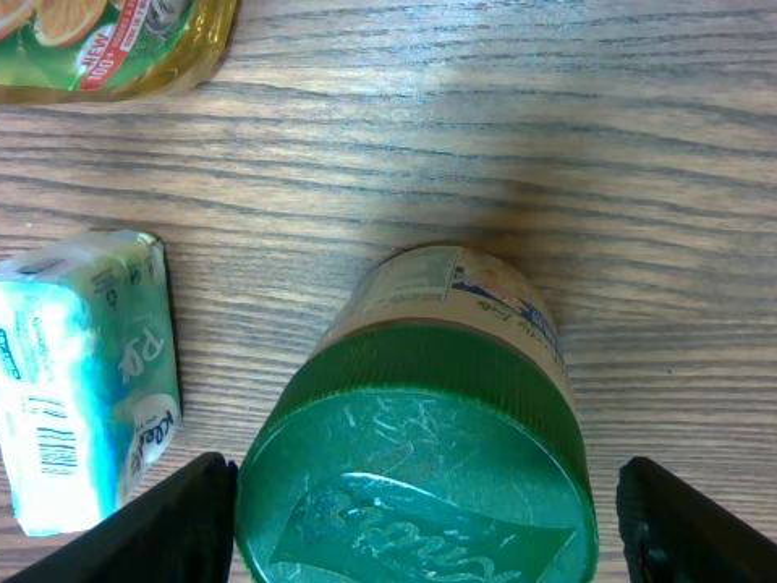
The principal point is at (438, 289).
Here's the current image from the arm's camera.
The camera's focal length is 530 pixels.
Q: Hey, could you tell me where the small teal packet sits relative to the gripper camera? Give me x, y, z in mm, with the axes defined as x right, y down, z forward.
A: (-91, 5, 128)
Q: Work out the vector from the gripper's fingertips to the bottle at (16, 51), giving x, y, z in mm along the camera axes x right, y down, z forward.
A: (-72, -76, -6)
Q: hey, could you tell me where the green ribbed lid is compared to the gripper's fingertips? i'd like x, y, z in mm, with the camera's axes being x right, y down, z forward.
A: (-4, -5, -13)
